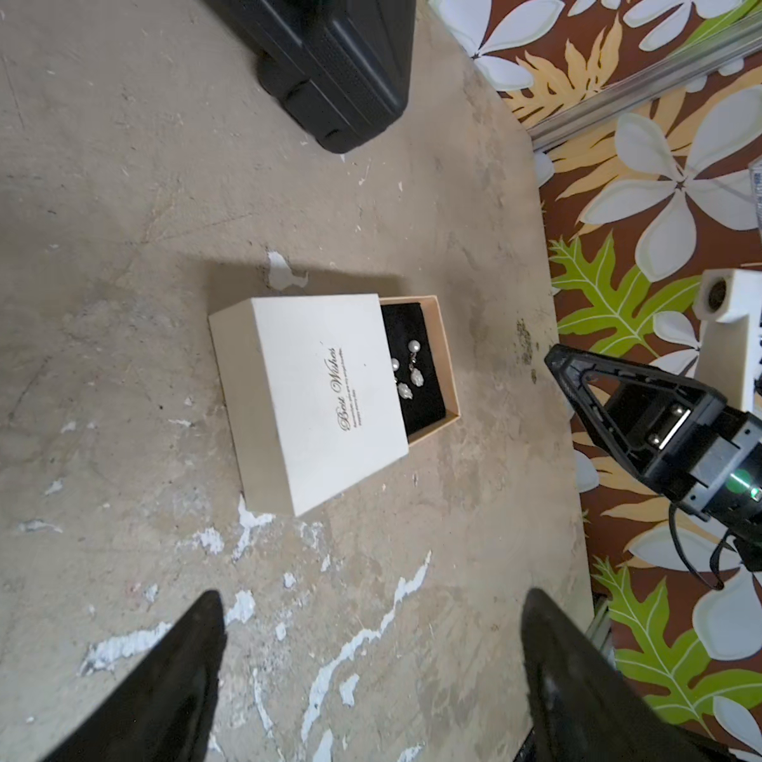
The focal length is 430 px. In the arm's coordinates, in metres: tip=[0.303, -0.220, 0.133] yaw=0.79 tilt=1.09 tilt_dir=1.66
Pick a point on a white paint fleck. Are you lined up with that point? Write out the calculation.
White paint fleck: pixel (411, 585)
Spot straight below the gripper: (141, 569)
Gap right in the image ~ 0.184 m
Gap up in the image ~ -0.028 m
Image right, in the arm's axes = (cos(yaw), sin(yaw)) = (cos(0.79), sin(0.79)) = (0.704, 0.710)
Image up, in the arm's axes = (-sin(yaw), cos(yaw)) = (-0.710, 0.704)
Move = gap right * image right + gap up * image up = 0.184 * (0.704, 0.710) + (-0.028) * (-0.710, 0.704) = (0.149, 0.111) m
Goal = tip + move = (0.303, -0.220) + (0.149, 0.111) = (0.452, -0.109) m
Distance to move = sqrt(0.149**2 + 0.111**2) = 0.186 m
Lined up (within 0.02 m)? 0.186 >= 0.02, so no
